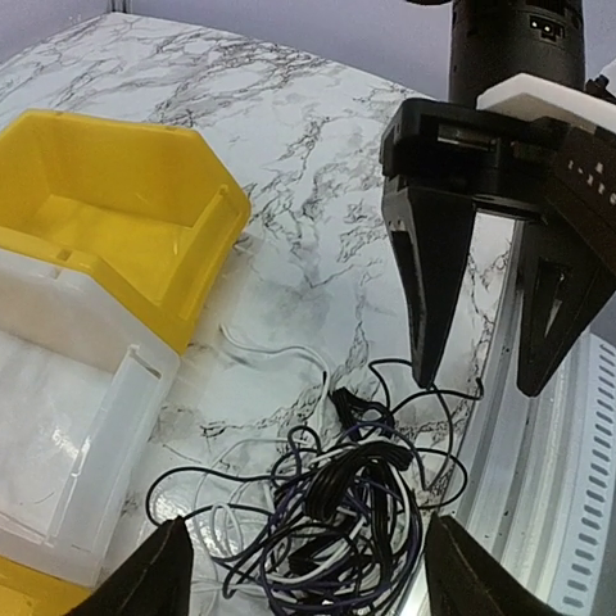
Quick one: lateral offset from the jaws to the yellow bin near (130, 204)? (in millimeters) Positive means right. Answer: -128
Moving forward 600 mm along where it's aimed, does the hand stay short of the yellow bin near (130, 204)? Answer: No.
In the camera on the hand, the yellow bin near (130, 204) is how much up or down from the gripper center line? (in millimeters) Count up as positive. Answer: +40
